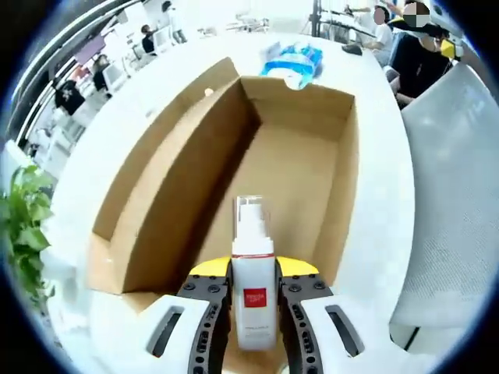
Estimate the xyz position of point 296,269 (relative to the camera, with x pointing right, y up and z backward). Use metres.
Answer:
(0.024, -0.048, -0.084)

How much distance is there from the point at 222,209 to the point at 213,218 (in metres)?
0.016

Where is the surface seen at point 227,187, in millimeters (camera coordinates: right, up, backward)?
(-37, -1, -221)

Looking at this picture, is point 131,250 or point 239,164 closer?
point 131,250

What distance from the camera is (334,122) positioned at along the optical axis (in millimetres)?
195

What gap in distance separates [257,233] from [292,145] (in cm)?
17.1

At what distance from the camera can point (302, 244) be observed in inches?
7.01

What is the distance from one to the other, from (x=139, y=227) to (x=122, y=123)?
0.448 meters

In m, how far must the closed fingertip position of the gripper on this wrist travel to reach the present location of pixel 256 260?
0.033

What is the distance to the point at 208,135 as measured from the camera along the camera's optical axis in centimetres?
17.4

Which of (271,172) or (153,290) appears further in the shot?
(271,172)

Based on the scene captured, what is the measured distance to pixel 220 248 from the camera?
0.619ft

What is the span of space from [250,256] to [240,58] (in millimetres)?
539

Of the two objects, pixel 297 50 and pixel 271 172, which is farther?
pixel 297 50

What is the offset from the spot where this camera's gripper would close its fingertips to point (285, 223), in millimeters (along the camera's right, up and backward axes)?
(38, 5, -67)

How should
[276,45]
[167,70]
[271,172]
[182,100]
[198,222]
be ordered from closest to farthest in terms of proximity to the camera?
1. [198,222]
2. [271,172]
3. [182,100]
4. [276,45]
5. [167,70]

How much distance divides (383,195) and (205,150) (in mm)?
250

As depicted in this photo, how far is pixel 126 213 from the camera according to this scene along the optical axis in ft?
0.638

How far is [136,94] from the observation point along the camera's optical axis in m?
0.436

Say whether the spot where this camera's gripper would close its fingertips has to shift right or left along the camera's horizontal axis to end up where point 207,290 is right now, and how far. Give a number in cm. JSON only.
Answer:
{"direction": "left", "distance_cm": 2.1}

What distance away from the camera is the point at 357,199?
0.633 feet

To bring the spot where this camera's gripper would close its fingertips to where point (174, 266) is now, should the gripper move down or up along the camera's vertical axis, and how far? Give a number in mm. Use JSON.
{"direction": "down", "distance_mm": 47}

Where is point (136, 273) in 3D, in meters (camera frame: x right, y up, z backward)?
(-0.113, -0.083, -0.110)

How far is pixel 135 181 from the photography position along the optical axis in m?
0.226

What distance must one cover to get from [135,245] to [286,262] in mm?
128

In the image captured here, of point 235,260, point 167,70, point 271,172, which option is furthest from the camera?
point 167,70

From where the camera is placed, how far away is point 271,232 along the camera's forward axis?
18.9 cm
